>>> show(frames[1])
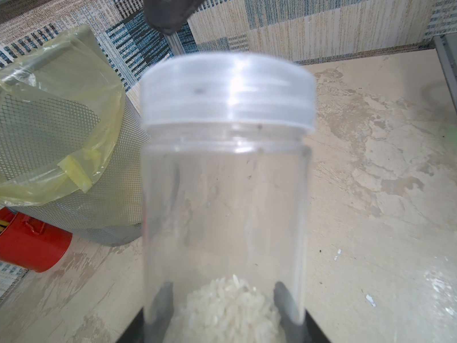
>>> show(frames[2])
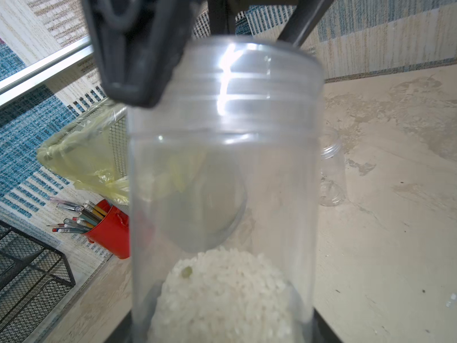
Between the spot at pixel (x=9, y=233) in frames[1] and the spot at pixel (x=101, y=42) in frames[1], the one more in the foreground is the spot at pixel (x=9, y=233) in frames[1].
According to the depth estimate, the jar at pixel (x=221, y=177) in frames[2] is 5.9 cm from the camera.
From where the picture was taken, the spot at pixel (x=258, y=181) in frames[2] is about 6.1 cm away.
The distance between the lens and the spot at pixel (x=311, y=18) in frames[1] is 50.3 cm.
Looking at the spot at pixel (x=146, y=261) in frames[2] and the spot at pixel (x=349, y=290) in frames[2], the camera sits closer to the spot at pixel (x=146, y=261) in frames[2].
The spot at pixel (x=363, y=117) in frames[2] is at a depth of 41.6 cm.
